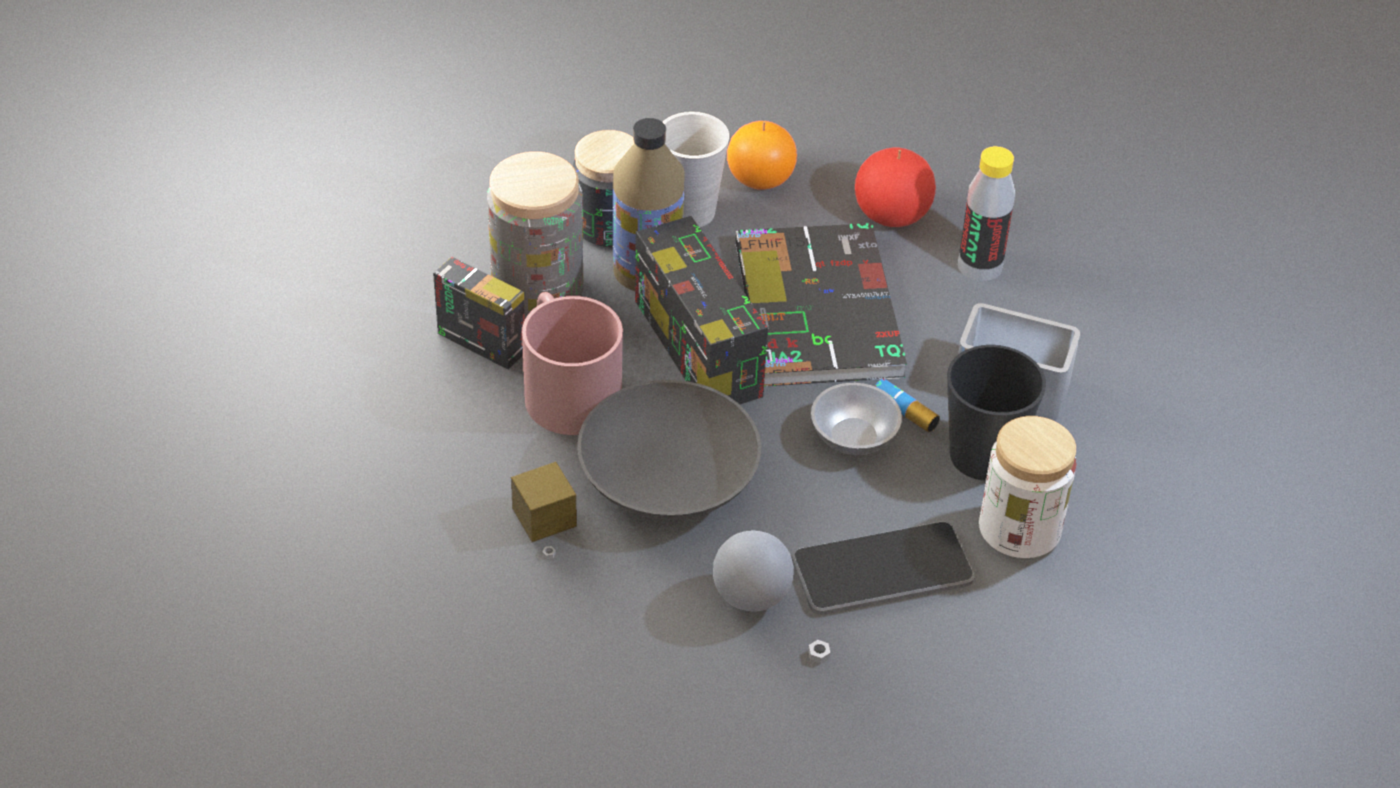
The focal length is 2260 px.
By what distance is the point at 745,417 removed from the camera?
198.1 centimetres

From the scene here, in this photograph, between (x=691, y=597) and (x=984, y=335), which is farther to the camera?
(x=984, y=335)

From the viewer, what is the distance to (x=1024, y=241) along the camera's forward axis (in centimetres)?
220.7

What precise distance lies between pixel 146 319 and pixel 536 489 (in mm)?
447

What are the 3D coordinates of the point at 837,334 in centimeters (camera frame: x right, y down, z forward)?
(12.7, -5.5, 208.4)

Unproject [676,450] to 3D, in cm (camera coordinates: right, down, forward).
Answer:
(-2.1, 5.0, 199.5)

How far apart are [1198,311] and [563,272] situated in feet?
1.98

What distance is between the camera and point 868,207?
7.169 ft

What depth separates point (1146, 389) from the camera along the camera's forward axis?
2070mm

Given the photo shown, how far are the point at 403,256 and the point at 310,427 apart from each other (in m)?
0.24

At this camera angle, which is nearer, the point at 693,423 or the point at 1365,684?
the point at 1365,684

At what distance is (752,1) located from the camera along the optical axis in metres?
2.47

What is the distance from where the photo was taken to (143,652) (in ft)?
6.00

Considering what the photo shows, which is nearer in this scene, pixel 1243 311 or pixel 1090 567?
pixel 1090 567

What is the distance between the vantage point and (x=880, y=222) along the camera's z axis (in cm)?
219.5

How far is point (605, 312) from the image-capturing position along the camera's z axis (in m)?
2.00

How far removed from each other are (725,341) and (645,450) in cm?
12.1
